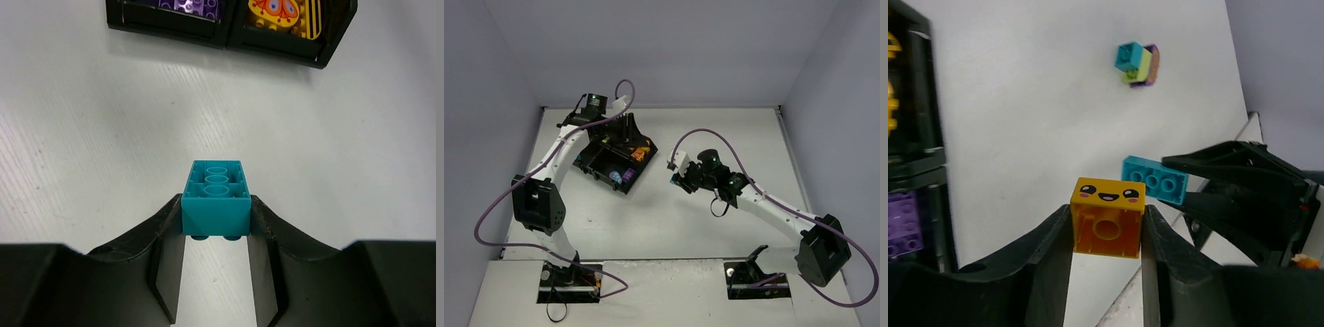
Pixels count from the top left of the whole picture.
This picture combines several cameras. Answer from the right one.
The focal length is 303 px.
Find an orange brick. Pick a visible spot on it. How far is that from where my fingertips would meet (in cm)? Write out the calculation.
Where the fingertips would meet: at (1104, 211), depth: about 14.9 cm
Orange brick: at (1106, 219), depth: about 13.5 cm
Forward = object depth - fingertip depth = 13.5 - 14.9 = -1.4 cm
Right of the fingertips: about 0.1 cm
Down from the fingertips: about 0.2 cm
Straight-line distance = sqrt(forward^2 + right^2 + down^2) = sqrt((-1.4)^2 + 0.1^2 + 0.2^2) = 1.4 cm
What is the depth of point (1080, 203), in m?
0.133
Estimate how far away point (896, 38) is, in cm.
22.5
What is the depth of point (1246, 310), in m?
0.033
